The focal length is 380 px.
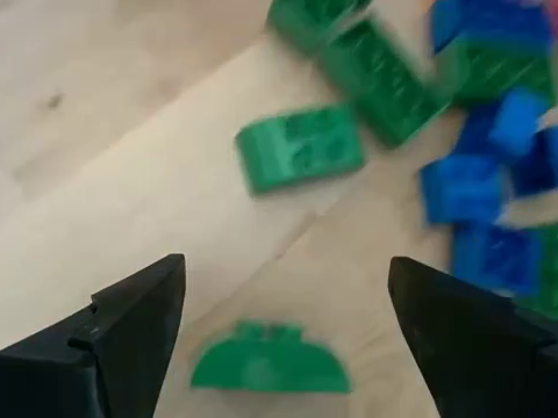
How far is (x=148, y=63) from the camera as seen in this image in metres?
0.189

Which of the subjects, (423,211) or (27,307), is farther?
(423,211)

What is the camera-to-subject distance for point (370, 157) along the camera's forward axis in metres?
0.209

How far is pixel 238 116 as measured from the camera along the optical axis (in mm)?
196

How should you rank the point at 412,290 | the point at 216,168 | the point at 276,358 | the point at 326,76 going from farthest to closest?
the point at 326,76
the point at 216,168
the point at 276,358
the point at 412,290

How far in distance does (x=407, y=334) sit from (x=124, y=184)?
14.0 centimetres

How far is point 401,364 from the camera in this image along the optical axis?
19.3 cm

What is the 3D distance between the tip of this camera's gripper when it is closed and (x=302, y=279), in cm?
8.1

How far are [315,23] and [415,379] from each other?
0.188 meters

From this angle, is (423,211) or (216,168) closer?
(216,168)

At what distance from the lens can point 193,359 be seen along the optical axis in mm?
170

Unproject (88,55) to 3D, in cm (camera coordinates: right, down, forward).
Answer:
(-9.6, -7.8, 18.3)

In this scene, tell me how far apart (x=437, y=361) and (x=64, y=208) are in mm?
162

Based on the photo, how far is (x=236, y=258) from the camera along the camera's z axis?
0.183m

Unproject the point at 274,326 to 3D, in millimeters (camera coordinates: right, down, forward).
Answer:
(-2, 52, 166)

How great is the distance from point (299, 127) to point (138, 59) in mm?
89

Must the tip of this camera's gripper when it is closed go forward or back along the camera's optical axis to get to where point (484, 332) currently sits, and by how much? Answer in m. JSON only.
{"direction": "back", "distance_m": 0.039}

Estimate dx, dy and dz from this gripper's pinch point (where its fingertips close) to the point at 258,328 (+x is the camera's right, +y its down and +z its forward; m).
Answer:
(-0.011, 0.032, 0.054)

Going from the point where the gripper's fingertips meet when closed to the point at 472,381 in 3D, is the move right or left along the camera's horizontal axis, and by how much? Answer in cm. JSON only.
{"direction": "right", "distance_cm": 3.5}

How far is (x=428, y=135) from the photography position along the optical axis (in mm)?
220

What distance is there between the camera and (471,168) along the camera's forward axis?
0.203 metres

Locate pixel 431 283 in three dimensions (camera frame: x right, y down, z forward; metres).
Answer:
(0.034, 0.017, 0.088)

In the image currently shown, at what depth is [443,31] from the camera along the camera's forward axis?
222 mm

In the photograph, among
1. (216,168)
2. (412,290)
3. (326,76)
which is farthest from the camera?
(326,76)

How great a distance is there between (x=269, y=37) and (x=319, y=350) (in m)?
0.162

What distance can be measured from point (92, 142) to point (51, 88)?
0.034 meters

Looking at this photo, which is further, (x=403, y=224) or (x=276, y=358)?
(x=403, y=224)
